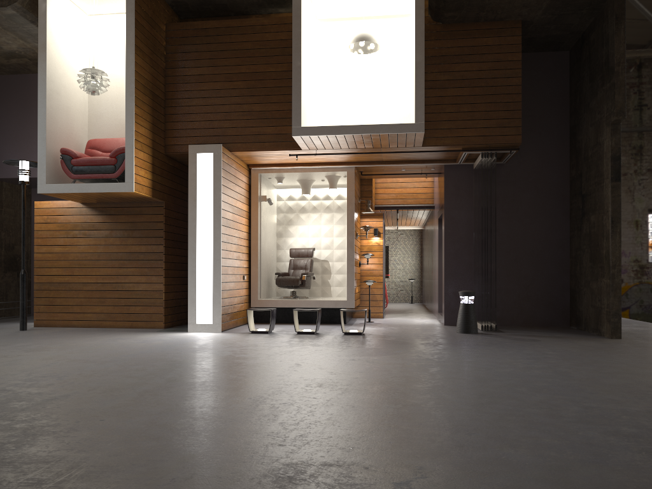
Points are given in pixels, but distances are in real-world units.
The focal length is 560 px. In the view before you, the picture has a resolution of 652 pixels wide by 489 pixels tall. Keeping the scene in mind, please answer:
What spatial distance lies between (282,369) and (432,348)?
2.43m

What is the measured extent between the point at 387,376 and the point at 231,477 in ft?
9.14

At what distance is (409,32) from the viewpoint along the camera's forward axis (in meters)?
10.1

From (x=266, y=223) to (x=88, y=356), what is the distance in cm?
575

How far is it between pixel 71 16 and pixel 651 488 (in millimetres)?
10578

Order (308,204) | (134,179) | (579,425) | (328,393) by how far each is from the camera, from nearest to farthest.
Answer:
(579,425) → (328,393) → (134,179) → (308,204)

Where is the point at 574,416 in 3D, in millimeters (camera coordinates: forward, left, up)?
(3703, -1633, -946)

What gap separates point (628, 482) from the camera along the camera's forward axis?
2.51 meters

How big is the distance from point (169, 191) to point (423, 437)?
7963mm

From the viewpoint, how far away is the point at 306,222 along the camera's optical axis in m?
12.5

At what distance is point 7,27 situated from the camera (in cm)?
941

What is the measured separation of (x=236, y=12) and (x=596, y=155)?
675 centimetres

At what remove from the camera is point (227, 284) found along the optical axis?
956cm

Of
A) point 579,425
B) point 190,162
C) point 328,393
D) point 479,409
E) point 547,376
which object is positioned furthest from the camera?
point 190,162

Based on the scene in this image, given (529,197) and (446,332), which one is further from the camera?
(529,197)

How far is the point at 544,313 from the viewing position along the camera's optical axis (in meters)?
10.4

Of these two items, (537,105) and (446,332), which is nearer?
(446,332)

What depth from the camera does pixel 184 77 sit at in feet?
32.2

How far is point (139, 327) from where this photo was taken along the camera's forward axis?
9891 millimetres

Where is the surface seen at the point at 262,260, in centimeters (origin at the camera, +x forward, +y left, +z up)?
(1129, 127, 25)

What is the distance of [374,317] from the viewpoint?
1236cm

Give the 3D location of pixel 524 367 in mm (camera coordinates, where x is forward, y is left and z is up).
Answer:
(5740, -2019, -961)

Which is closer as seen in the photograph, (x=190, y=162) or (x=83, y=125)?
(x=190, y=162)
